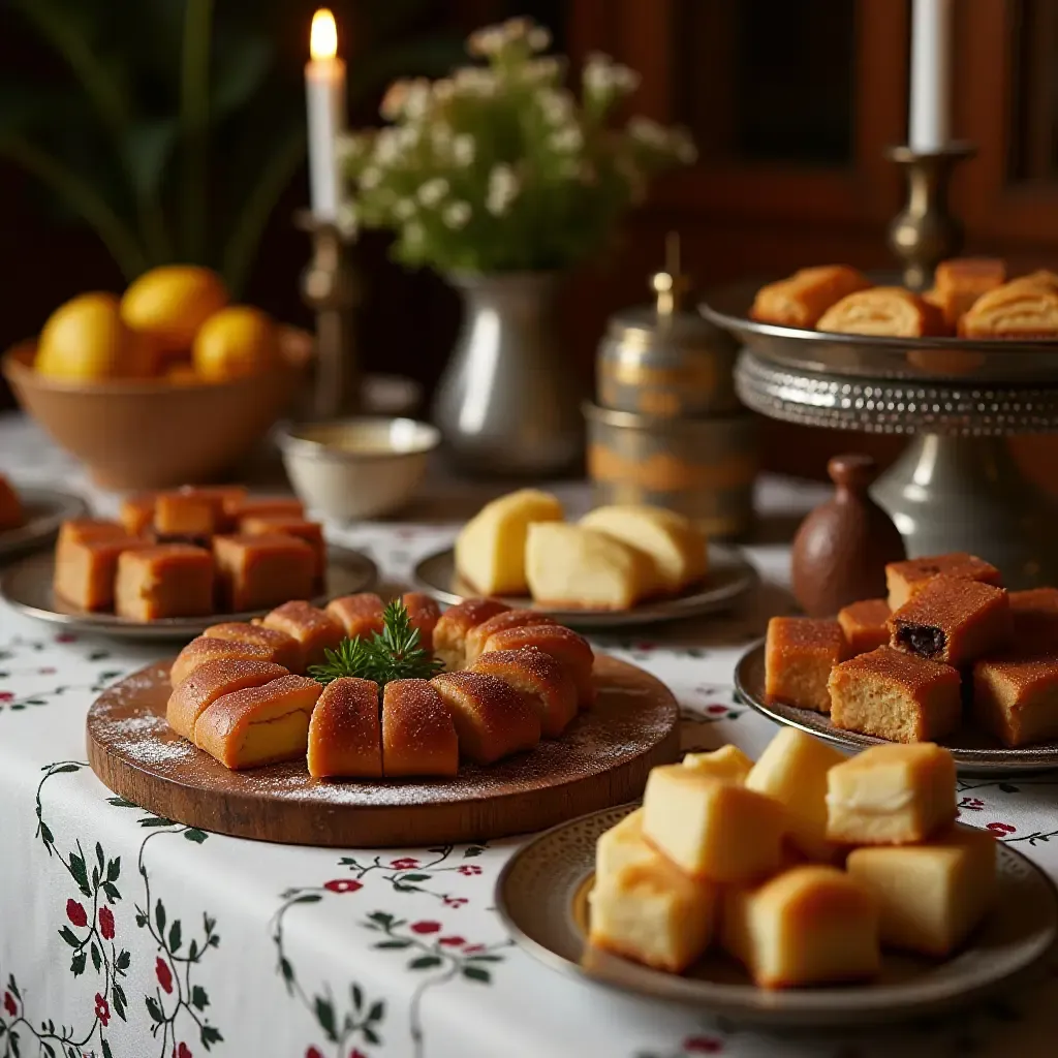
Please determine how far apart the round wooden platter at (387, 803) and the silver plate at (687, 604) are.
about 0.35 m
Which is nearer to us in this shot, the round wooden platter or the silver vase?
the round wooden platter
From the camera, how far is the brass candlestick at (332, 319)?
about 2.07 m
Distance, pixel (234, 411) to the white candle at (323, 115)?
about 0.24 m
